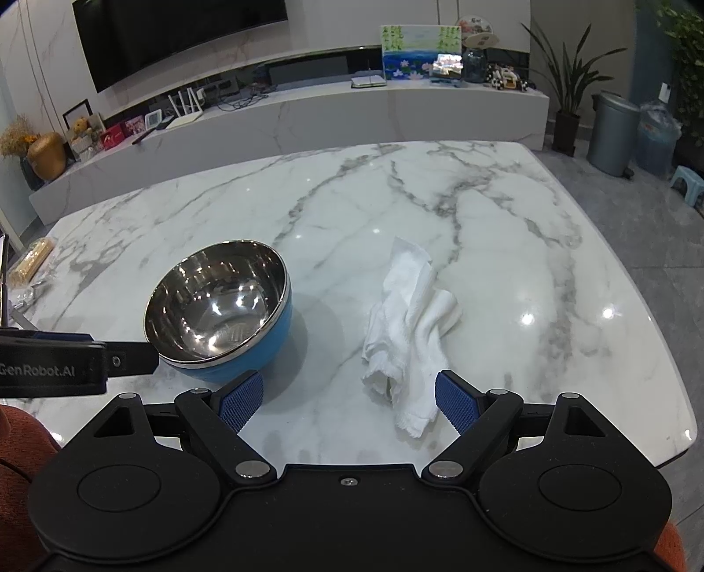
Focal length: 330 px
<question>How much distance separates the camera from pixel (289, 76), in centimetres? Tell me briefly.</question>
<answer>The camera sees pixel (289, 76) at a depth of 142.9 centimetres.</answer>
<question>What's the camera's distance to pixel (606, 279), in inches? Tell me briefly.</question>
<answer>In this image, the depth of pixel (606, 279) is roughly 11.3 inches.</answer>
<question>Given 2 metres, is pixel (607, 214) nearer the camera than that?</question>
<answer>Yes</answer>
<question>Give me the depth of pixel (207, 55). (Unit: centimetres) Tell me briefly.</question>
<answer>Seen from the camera, pixel (207, 55) lies at a depth of 121.0 centimetres.</answer>
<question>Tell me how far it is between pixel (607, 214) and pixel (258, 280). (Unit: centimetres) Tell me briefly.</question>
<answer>Between pixel (607, 214) and pixel (258, 280), the distance is 134.5 centimetres.</answer>
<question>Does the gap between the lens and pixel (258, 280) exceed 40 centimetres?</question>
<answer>No</answer>
